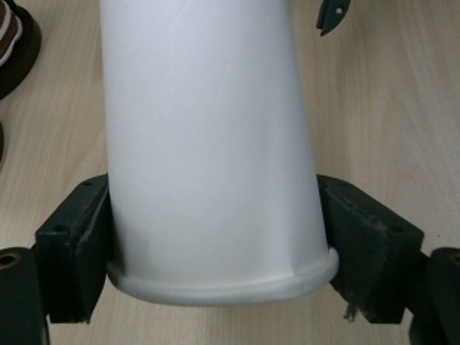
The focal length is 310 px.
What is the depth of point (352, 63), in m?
0.184
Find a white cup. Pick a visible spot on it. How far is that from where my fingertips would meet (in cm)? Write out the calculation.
Where the fingertips would meet: at (213, 193), depth: about 11.4 cm
White cup: at (222, 245), depth: about 6.8 cm
Ahead = object depth - fingertip depth = 6.8 - 11.4 = -4.6 cm
Right of the fingertips: about -0.2 cm
Down from the fingertips: about 0.8 cm
Total distance = sqrt(ahead^2 + right^2 + down^2) = sqrt((-4.6)^2 + (-0.2)^2 + 0.8^2) = 4.7 cm
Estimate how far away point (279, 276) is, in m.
0.068
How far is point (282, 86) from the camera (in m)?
0.074
